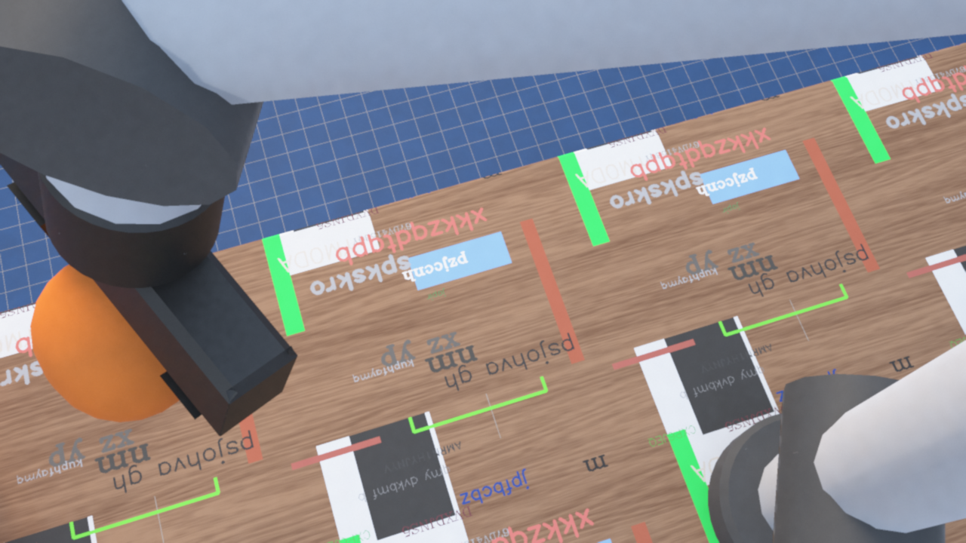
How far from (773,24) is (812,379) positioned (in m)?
0.35

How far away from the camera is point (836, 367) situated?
1.933 feet

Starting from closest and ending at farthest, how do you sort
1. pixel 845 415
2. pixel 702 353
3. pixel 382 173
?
pixel 845 415 < pixel 702 353 < pixel 382 173

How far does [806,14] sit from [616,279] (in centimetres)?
47.2

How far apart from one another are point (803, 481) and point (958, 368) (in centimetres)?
14.2

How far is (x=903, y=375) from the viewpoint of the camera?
58.8 cm

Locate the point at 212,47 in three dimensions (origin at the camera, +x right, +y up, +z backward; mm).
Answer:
(-58, 48, -204)

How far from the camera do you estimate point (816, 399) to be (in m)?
0.45

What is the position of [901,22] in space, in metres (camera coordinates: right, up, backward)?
(0.060, 0.036, -0.137)

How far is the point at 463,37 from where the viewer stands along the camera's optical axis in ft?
0.56

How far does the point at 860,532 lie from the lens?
1.372 ft

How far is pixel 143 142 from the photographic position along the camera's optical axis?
0.23 metres

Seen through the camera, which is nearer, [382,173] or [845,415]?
[845,415]

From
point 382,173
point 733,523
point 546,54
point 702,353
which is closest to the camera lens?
point 546,54

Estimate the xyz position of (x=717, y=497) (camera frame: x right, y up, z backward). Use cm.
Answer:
(13.1, -12.7, -53.4)

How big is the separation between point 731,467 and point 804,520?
9.7 centimetres

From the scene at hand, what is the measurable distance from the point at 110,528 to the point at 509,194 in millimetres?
316

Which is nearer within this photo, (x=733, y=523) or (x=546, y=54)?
(x=546, y=54)

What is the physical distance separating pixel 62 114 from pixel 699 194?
1.549 ft

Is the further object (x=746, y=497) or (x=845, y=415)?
(x=746, y=497)

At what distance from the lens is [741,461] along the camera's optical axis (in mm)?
532

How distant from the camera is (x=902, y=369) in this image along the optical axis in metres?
0.59

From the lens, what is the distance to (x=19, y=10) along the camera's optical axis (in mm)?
205
